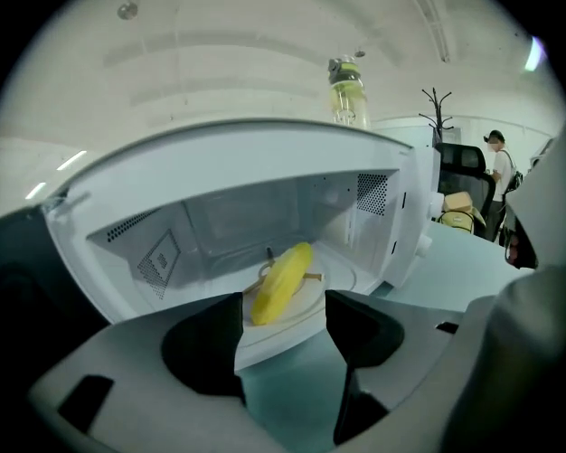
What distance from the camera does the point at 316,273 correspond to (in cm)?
24.9

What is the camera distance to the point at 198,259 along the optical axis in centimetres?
27.7

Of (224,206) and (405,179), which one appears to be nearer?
(405,179)

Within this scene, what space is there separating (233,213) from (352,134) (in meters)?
0.296

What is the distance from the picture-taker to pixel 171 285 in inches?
6.34

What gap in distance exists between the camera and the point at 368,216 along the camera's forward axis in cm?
19.0

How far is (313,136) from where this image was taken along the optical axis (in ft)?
0.229

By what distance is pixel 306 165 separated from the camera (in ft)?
0.252

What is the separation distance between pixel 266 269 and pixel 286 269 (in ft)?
0.310

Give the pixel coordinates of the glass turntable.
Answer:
(334, 278)

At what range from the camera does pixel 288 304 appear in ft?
0.665

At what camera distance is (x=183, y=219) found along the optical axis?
0.254 m

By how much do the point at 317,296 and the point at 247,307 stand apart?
117 mm

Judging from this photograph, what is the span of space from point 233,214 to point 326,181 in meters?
0.225

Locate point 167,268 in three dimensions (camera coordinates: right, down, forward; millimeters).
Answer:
(-179, 66, 170)

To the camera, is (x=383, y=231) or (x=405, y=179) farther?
(x=383, y=231)

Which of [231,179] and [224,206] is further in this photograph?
[224,206]

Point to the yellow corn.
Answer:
(279,281)

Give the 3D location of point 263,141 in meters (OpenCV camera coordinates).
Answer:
(-0.010, -0.042, 0.061)
